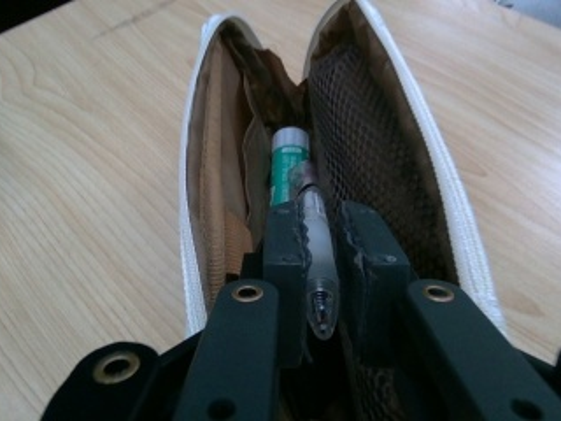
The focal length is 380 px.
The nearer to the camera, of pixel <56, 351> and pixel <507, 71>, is pixel <56, 351>.
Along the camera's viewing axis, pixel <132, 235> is 23.6 centimetres out.
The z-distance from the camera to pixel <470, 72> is 29.9 centimetres.
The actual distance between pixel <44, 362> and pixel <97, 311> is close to 3.4 centimetres.
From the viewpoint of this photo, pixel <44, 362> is 19.9 centimetres away.
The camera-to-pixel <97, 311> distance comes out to 21.1 centimetres.
